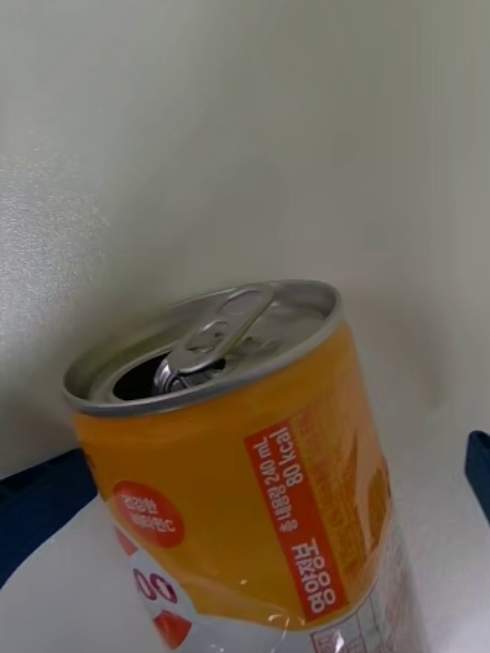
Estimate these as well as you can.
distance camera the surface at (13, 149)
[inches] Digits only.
4.6
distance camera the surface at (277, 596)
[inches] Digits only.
3.7
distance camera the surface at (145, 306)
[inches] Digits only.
5.1
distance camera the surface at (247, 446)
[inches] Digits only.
3.3
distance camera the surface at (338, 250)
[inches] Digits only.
5.2
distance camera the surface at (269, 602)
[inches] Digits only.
3.7
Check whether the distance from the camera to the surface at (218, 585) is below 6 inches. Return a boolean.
True
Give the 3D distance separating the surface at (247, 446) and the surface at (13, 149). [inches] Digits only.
3.1
